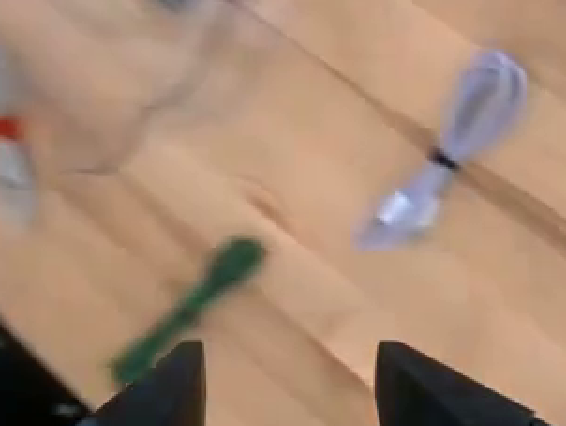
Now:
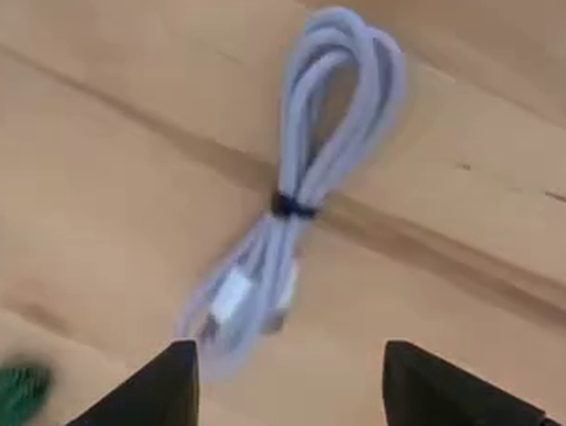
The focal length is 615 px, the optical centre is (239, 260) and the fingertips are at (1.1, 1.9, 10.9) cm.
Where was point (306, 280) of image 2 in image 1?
[443, 215]
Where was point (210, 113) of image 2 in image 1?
[406, 99]
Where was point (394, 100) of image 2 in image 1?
[516, 106]
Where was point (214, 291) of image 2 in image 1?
[383, 204]
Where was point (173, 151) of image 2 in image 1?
[379, 119]
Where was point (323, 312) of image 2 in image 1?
[450, 241]
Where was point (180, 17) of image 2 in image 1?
[402, 43]
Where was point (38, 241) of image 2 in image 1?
[284, 163]
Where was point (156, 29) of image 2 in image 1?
[386, 46]
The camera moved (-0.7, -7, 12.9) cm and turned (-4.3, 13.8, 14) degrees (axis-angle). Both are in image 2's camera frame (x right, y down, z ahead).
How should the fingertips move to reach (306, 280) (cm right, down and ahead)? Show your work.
Same point in image 1: (443, 215)
Lens distortion: small
With the camera's turn undone = (443, 215) rotated by (4.3, -13.8, -14) degrees = (269, 143)
Shift in y = 143 - 280 = -137 px
Pixels from centre = 143 - 260 = -117 px
Depth = (focal length · move down - pixels from centre · move ahead) / shift = (615 · (-7) - (-117) · 12.9) / (-137) = (-4305 - (-1509.3)) / (-137) = -2795.7 / (-137) = 20.4 cm
Right of the camera = (x - centre x) · depth / focal length = (306 - 239) · 20.4 / 615 = 2.2 cm
Down from the camera = (y - centre y) · depth / focal length = (280 - 260) · 20.4 / 615 = 0.7 cm
Offset = (right, down, depth) - fingertips = (2.2, 0.7, 20.4) - (1.1, 1.9, 10.9) = (1.1, -1.2, 9.5) cm
Between the fingers? no
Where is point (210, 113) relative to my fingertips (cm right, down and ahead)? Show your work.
Same point in image 1: (406, 99)
Lens distortion: small
With the camera's turn undone = (406, 99) rotated by (4.3, -13.8, -14) degrees = (209, 36)
Shift in y = 36 - 113 = -77 px
Pixels from centre = 36 - 260 = -224 px
Depth = (focal length · move down - pixels from centre · move ahead) / shift = (615 · (-7) - (-224) · 12.9) / (-77) = (-4305 - (-2889.6)) / (-77) = -1415.4 / (-77) = 18.4 cm
Right of the camera = (x - centre x) · depth / focal length = (210 - 239) · 18.4 / 615 = -0.9 cm
Down from the camera = (y - centre y) · depth / focal length = (113 - 260) · 18.4 / 615 = -4.4 cm
Offset = (right, down, depth) - fingertips = (-0.9, -4.4, 18.4) - (1.1, 1.9, 10.9) = (-2.0, -6.3, 7.5) cm
Between the fingers? no
